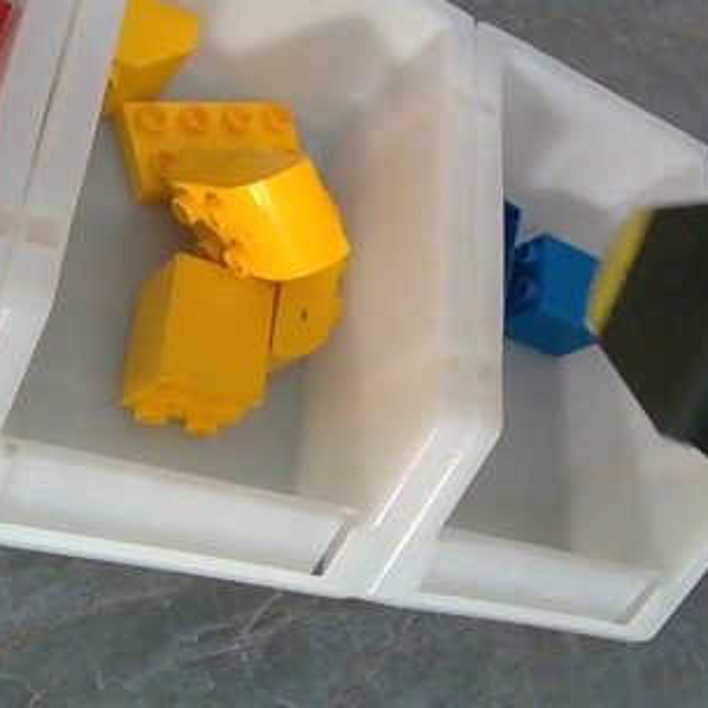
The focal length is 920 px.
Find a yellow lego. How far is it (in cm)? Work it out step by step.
Position in the image: (201, 336)
Opposite edges: (131, 333), (266, 358)
Apparent span = √((266 − 131)² + (358 − 333)²) = 137 px
Actual span ≈ 4.1 cm
Depth = focal length × actual span / apparent span = 920 × 4.1 / 137 = 27.5 cm
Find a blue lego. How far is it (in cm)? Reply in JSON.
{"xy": [553, 273], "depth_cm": 34.8}
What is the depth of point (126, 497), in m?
0.221
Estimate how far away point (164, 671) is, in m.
0.253
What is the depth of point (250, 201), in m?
0.251
